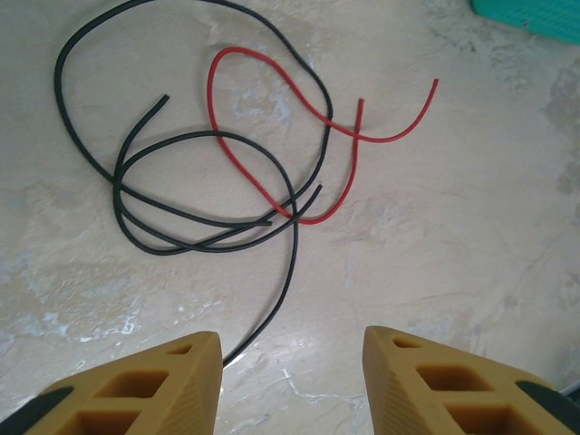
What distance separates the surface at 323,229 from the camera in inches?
Around 10.0 inches.

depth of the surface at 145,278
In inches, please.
About 7.8 inches from the camera.

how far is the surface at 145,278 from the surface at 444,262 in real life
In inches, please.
approx 9.8 inches

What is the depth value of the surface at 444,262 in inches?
Maybe 12.3 inches.

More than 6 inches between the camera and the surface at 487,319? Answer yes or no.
Yes

